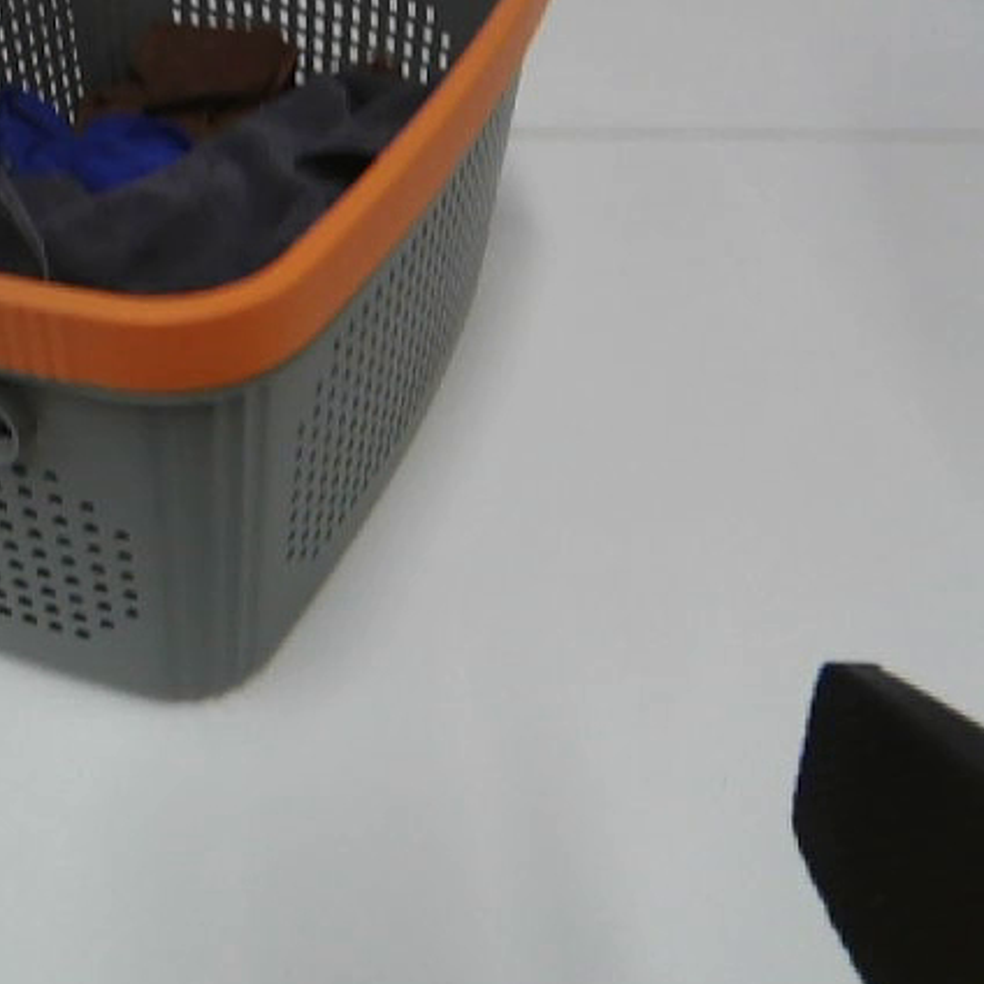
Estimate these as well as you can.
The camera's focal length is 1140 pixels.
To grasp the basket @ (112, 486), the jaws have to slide left.
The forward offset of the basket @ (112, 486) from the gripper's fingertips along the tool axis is 21.2 centimeters.
